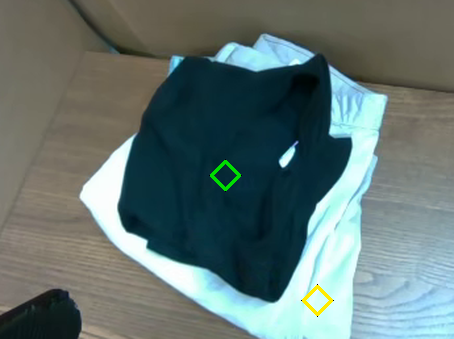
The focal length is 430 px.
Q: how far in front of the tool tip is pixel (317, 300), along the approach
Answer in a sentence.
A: Depth-wise, along the approach, pixel (317, 300) lies in front of the fingers by 25.8 centimetres.
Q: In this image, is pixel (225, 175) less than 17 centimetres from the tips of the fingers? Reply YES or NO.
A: NO
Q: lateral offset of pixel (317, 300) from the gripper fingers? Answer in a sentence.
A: The lateral move that lines the hand up with pixel (317, 300) is 3.9 centimetres to the right.
